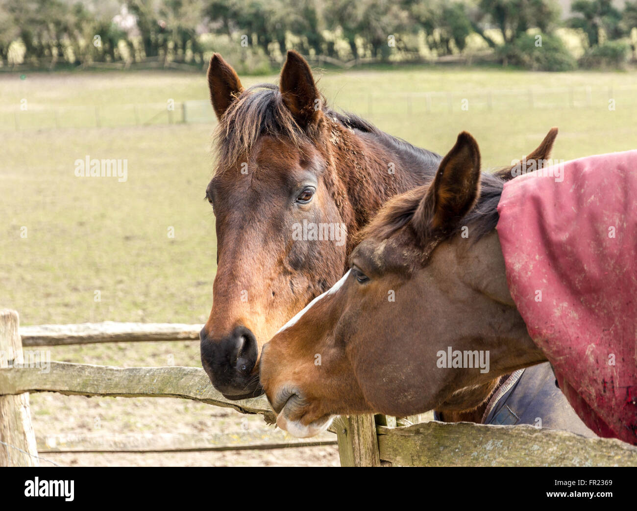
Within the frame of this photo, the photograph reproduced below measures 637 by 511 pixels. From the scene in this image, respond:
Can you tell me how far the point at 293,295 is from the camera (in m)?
2.68

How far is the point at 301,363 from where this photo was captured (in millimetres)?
1942

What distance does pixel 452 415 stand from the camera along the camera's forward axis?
252cm

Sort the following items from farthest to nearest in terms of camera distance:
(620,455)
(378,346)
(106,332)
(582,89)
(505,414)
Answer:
(582,89), (106,332), (505,414), (378,346), (620,455)

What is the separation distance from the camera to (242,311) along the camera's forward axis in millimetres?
2428

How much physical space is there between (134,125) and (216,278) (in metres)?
29.0

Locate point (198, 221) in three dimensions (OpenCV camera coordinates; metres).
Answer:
(-2.91, -0.82, 13.80)

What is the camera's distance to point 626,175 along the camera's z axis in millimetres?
1466

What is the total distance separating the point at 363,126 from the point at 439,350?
2.02m

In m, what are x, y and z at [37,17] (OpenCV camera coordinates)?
(-23.59, -19.93, 47.91)

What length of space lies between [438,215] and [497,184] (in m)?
0.29

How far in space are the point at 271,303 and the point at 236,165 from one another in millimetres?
703

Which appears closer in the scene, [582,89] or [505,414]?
[505,414]

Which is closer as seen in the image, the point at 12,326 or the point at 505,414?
the point at 505,414

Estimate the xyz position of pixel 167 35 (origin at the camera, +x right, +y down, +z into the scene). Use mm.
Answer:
(-12377, -18034, 46719)

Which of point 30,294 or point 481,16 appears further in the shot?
point 481,16

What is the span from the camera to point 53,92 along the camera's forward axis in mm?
40156

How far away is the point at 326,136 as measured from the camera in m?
2.96

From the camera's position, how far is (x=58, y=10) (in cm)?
4828

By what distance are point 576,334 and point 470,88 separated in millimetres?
39803

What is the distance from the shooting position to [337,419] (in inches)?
106

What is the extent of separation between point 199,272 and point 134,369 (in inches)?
262

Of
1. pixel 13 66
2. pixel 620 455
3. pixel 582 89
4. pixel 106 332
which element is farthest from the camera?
pixel 13 66
